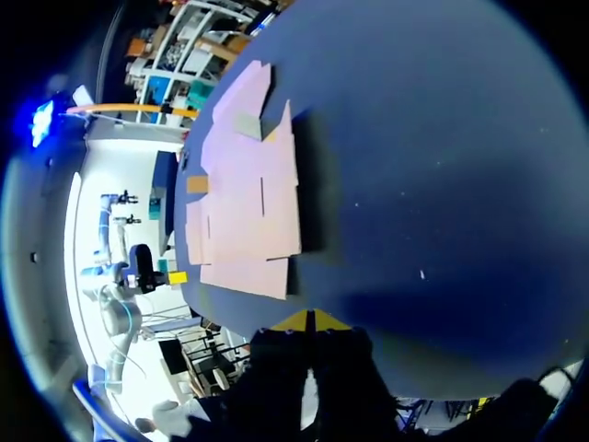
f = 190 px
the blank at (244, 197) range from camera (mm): 235
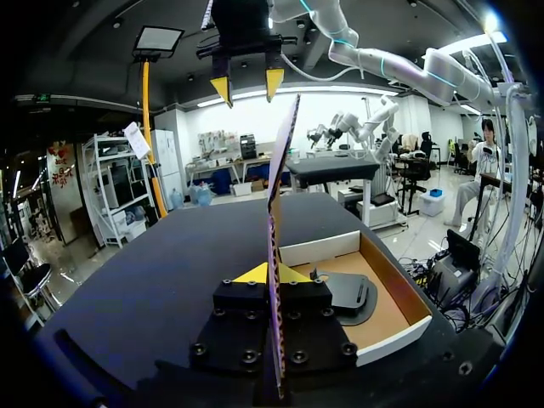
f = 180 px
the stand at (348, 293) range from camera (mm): 170
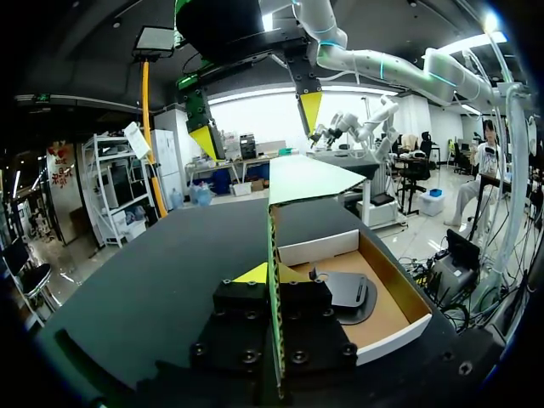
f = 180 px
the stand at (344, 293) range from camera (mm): 165
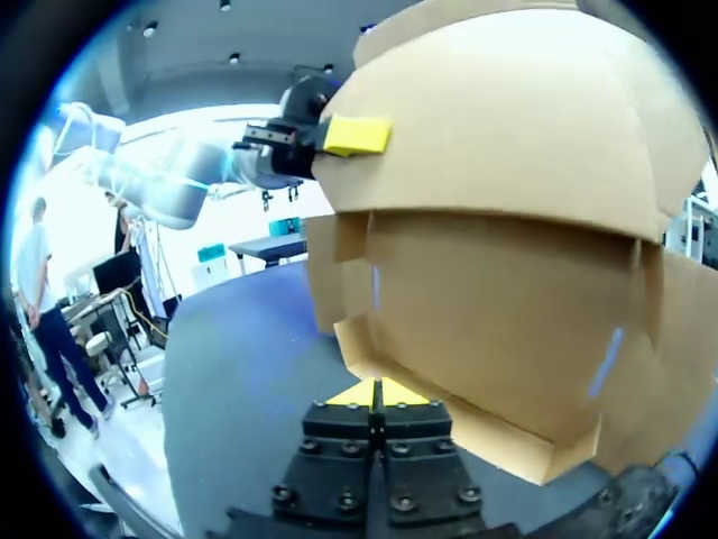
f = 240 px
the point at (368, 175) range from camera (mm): 134
